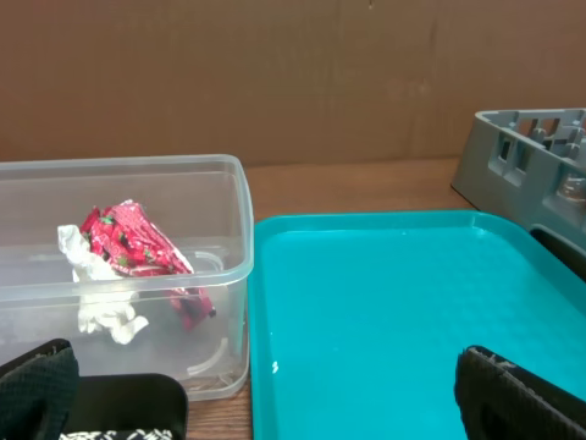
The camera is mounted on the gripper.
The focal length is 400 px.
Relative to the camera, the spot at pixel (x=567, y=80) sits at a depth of 25.1 in.
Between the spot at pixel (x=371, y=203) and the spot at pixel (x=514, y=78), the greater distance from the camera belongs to the spot at pixel (x=514, y=78).
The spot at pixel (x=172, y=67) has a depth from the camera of 20.9 in.
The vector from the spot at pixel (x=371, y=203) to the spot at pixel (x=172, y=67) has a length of 12.8 in.
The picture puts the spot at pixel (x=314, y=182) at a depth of 22.5 in.
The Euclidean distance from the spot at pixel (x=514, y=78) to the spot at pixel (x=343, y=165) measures 11.4 in.
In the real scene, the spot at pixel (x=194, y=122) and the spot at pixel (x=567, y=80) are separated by 22.8 in, point to point.
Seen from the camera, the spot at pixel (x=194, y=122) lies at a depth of 22.6 in.
